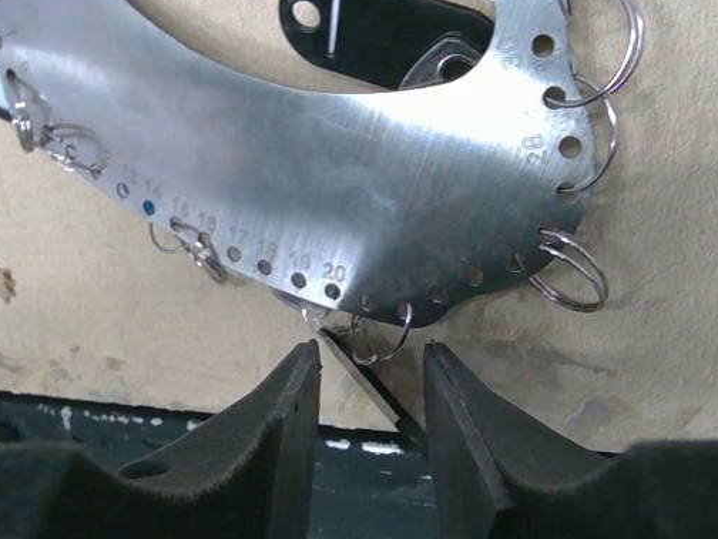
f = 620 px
Depth reading at the surface at (392, 444)? Give it in cm. No need to be exact. Tell me briefly. Estimated at 18 cm.
Am I right that the surface at (46, 280) is closer to the camera than the surface at (245, 33), or not? (yes/no) No.
Work out how far the surface at (633, 402) is from the camera's viewpoint. Give it in cm. No need to be exact. Tell me briefly. It's about 14 cm away.
So how far is the surface at (46, 280) from the surface at (633, 402)? Give it in cm. No need to be exact. Tell me briefly. Straight line: 20 cm.
Estimate how far the surface at (344, 203) lies from the surface at (581, 244) in the physical scene. Give it in cm. No need to be exact. Tell me briefly. About 6 cm, straight-line.
